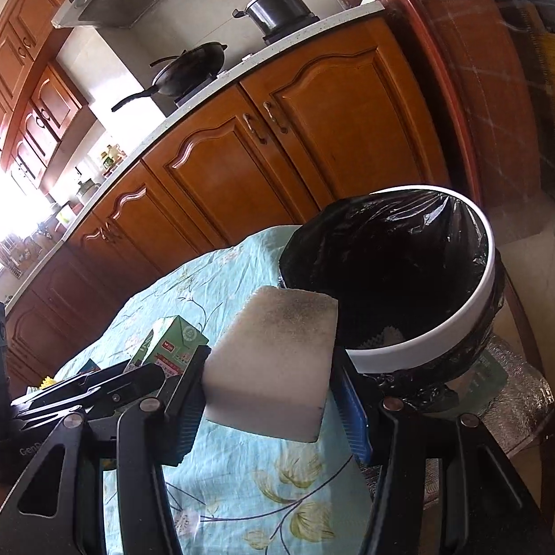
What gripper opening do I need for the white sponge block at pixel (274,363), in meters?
0.048 m
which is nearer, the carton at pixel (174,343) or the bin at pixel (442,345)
The bin
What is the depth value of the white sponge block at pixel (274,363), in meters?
0.101 m
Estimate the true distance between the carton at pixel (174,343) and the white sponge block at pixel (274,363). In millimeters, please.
103 mm
